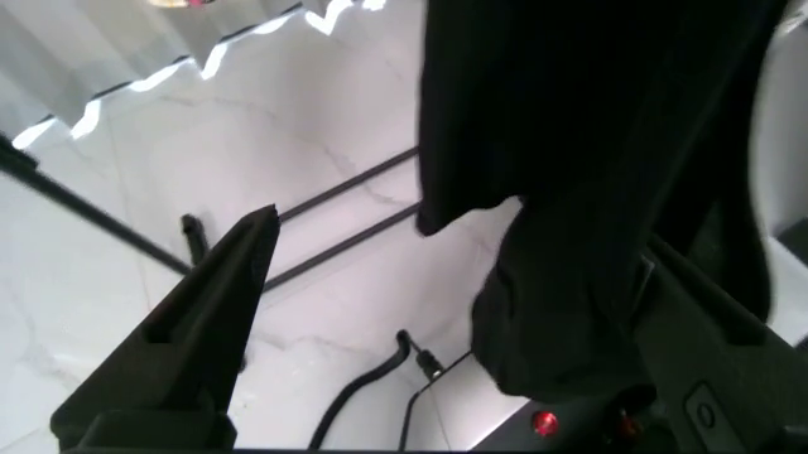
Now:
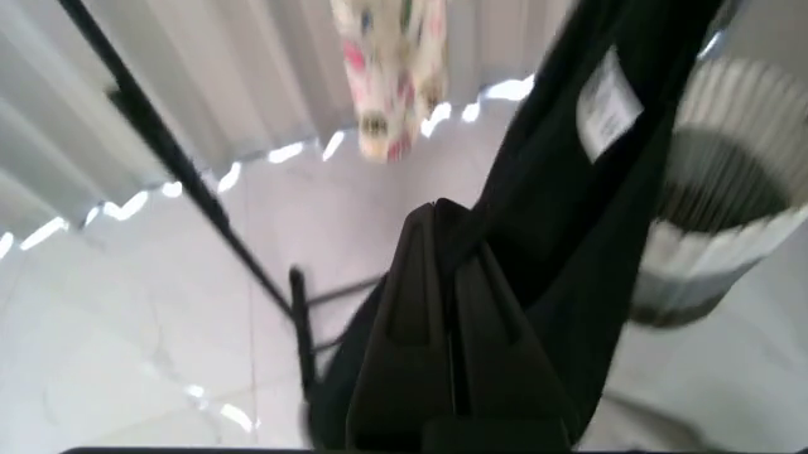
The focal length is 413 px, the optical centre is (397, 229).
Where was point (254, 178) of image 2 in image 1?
[119, 114]
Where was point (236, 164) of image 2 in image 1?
[93, 103]
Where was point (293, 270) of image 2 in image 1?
[186, 222]
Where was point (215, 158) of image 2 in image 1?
[57, 99]
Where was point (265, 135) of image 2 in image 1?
[119, 58]
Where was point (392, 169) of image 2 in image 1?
[290, 81]
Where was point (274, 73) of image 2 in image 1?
out of view
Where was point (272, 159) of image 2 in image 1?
[138, 88]
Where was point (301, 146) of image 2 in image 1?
[173, 69]
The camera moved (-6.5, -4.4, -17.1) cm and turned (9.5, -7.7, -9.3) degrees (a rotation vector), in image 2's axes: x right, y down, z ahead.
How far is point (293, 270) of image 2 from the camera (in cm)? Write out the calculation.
Match in image 1: (186, 222)
Lens distortion: small
Without the rotation = (186, 222) rotated by (-9.5, 7.7, 9.3) degrees = (249, 261)
Disparity in x = 249 - 293 = -44 px
Pixels from centre = 249 - 397 = -148 px
Depth = (focal length * move right - pixels from centre * move ahead) / disparity = (413 * (-6.5) - (-148) * (-17.1)) / (-44) = (-2684.5 - 2530.8) / (-44) = -5215.3 / (-44) = 118.5 cm
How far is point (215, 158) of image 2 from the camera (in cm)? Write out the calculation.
Match in image 1: (57, 99)
Lens distortion: small
Without the rotation = (57, 99) rotated by (-9.5, 7.7, 9.3) degrees = (169, 137)
Disparity in x = 169 - 215 = -46 px
Pixels from centre = 169 - 397 = -228 px
Depth = (focal length * move right - pixels from centre * move ahead) / disparity = (413 * (-6.5) - (-228) * (-17.1)) / (-46) = (-2684.5 - 3898.8) / (-46) = -6583.3 / (-46) = 143.1 cm
